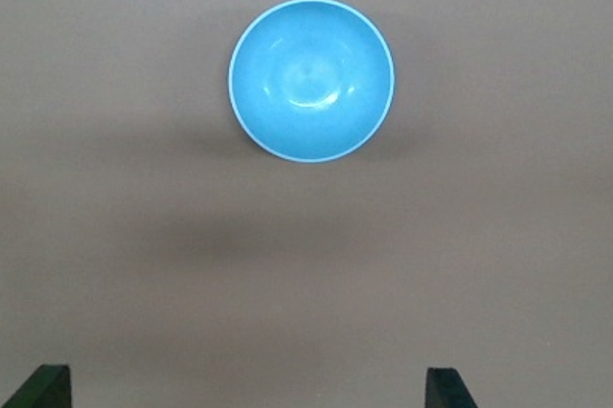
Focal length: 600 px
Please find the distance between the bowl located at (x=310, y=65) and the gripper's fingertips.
38.7 centimeters
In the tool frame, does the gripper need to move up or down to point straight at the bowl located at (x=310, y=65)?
up
